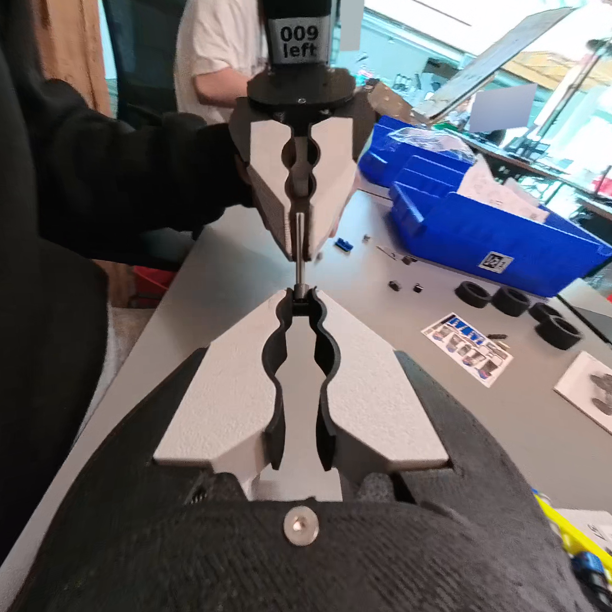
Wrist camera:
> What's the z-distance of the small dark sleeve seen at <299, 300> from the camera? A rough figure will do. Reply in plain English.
From where the picture was taken, the small dark sleeve seen at <299, 300> is about 14 cm away.
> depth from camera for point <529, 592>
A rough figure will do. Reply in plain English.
From the viewpoint of this photo, point <529, 592> is 4 cm away.
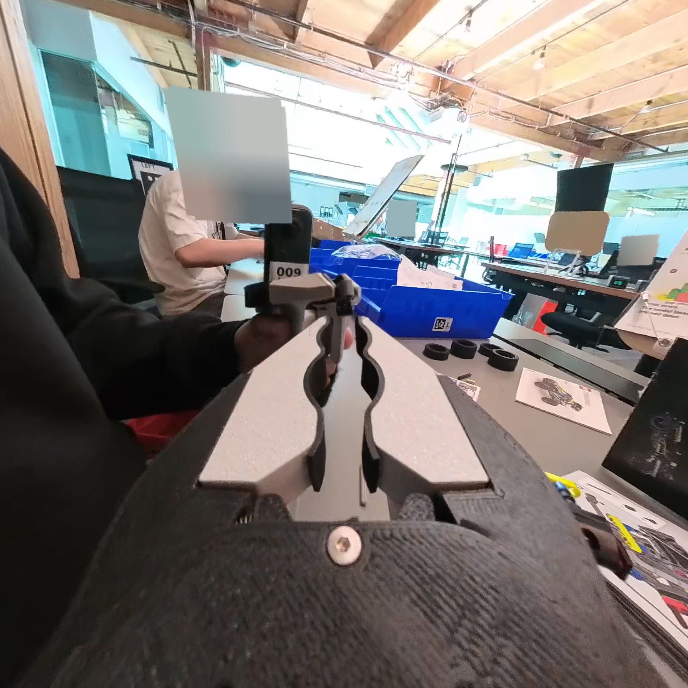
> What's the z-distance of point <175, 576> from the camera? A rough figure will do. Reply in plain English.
From where the picture was taken, point <175, 576> is about 5 cm away.
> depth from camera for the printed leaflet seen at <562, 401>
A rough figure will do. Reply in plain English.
From the viewpoint of this photo, the printed leaflet seen at <562, 401> is 41 cm away.
